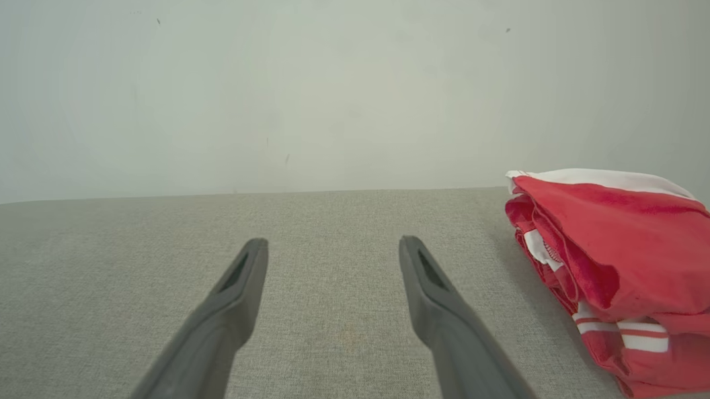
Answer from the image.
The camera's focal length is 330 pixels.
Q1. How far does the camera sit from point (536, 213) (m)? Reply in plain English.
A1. Measured from the camera, point (536, 213) is 0.247 m away.

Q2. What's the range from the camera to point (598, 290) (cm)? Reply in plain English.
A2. Along the camera's viewing axis, point (598, 290) is 18.4 cm out.

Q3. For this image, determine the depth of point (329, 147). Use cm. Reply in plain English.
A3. Looking through the camera, point (329, 147) is about 63.5 cm away.

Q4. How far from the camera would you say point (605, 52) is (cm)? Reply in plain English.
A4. The camera is separated from point (605, 52) by 56.6 cm.

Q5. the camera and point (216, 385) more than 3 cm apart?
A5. yes

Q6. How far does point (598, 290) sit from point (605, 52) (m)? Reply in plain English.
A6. The real-world distance between point (605, 52) and point (598, 290) is approximately 0.553 m.

